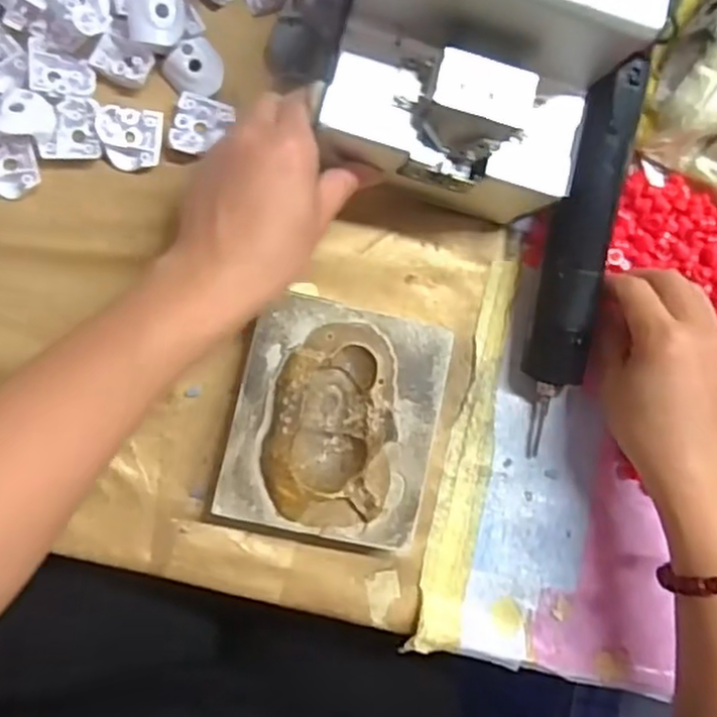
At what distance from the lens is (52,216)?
37.7cm

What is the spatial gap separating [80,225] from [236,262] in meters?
0.130

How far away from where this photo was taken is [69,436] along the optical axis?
0.892 feet

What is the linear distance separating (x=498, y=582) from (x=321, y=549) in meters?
0.099

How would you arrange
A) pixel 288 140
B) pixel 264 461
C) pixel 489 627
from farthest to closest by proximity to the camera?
1. pixel 489 627
2. pixel 264 461
3. pixel 288 140

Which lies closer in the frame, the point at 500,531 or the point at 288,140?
the point at 288,140

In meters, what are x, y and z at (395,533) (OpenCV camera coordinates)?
(0.019, 0.087, 0.379)

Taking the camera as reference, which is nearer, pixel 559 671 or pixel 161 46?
pixel 161 46

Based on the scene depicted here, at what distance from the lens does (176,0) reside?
36.2 cm

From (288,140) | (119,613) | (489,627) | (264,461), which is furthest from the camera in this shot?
(119,613)

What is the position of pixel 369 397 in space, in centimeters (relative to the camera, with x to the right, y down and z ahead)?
(0.5, 1.8, 37.2)

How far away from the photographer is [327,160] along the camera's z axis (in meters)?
0.358

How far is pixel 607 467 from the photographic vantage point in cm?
42.1

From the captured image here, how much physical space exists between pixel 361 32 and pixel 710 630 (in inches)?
12.67

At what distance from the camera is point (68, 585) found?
463mm

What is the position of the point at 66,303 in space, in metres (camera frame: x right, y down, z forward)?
(-0.157, -0.031, 0.382)

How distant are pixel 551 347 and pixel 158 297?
215 millimetres

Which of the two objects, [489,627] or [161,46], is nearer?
[161,46]

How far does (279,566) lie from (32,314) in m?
0.186

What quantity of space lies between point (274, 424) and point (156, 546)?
92 millimetres

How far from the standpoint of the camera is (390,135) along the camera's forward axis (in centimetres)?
32.6

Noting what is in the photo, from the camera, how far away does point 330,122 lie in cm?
32.3

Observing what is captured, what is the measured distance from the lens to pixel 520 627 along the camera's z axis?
41.3 centimetres
